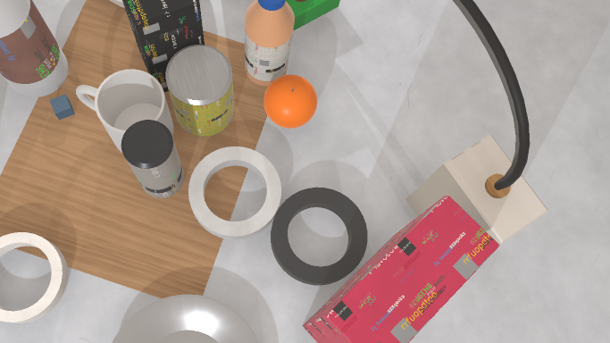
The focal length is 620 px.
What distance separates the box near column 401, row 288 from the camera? about 53.5 cm
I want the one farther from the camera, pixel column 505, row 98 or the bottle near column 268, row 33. pixel column 505, row 98
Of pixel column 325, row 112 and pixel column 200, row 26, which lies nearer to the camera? pixel column 200, row 26
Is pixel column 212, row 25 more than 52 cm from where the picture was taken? yes
